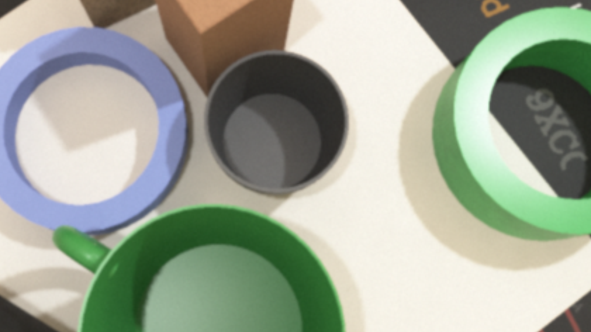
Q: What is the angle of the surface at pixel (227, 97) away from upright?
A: 7°
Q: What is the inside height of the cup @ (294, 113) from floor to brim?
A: 0.05 metres
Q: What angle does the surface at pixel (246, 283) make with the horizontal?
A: 0°
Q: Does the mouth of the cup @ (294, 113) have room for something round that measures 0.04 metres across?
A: yes
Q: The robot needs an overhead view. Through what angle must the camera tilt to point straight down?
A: 9°
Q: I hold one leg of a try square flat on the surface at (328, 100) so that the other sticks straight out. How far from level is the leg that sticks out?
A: 6°
